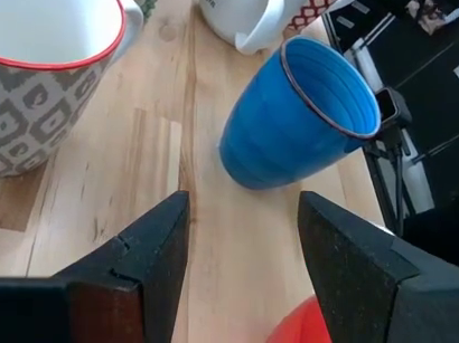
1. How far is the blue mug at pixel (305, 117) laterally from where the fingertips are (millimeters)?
42 millimeters to the right
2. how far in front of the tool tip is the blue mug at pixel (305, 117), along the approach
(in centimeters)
11.3 centimeters
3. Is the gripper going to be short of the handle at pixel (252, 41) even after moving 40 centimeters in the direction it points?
no
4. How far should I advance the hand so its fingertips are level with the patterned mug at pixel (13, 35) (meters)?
0.097 meters
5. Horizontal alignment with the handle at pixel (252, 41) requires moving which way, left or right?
right
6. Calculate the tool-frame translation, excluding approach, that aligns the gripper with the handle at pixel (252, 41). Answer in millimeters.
23 millimeters to the right, 30 millimeters up
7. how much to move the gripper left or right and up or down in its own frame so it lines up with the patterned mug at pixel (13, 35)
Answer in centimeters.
11.5 centimeters to the left, 4.5 centimeters up
